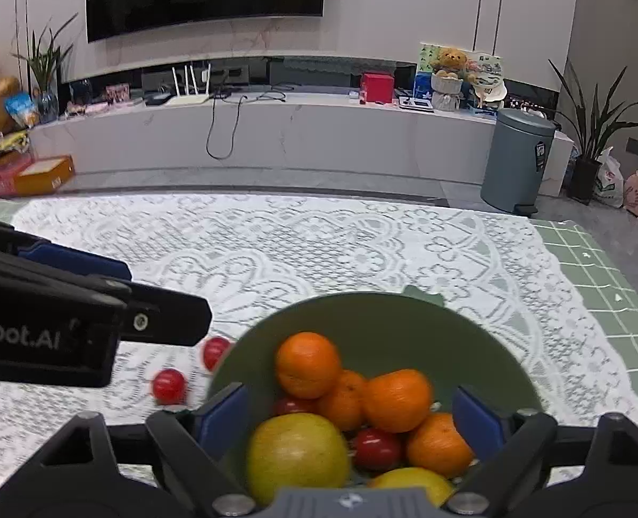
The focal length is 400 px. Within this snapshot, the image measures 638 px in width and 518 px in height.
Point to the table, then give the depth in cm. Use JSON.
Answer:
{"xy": [304, 251], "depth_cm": 47.8}

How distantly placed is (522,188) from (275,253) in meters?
1.364

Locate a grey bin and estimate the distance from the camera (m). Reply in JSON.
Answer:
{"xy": [515, 161], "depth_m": 1.426}

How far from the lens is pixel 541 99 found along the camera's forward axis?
169.3 cm

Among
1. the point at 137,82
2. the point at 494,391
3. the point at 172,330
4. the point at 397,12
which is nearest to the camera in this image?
the point at 172,330

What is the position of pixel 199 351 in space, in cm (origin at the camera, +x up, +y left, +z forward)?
(-8.2, 10.9, 34.4)

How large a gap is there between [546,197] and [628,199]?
0.556 metres

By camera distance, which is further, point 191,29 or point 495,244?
point 191,29

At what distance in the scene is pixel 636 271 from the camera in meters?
1.218

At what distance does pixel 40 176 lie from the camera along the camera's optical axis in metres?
1.672

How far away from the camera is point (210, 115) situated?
167.2 centimetres

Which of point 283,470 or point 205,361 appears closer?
point 283,470

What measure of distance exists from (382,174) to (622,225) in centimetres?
122.8

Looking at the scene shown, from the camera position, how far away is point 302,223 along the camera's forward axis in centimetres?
53.5

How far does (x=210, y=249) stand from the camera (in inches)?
19.00

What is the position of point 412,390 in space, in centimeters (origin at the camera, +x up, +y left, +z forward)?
(-8.2, -5.8, 23.5)

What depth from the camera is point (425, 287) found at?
425mm

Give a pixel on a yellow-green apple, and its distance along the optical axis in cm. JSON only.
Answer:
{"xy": [297, 456], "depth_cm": 20.0}

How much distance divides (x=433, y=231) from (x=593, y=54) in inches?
73.58

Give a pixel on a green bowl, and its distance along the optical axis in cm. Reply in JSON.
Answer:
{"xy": [470, 341], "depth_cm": 25.8}

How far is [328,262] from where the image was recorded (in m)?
0.461
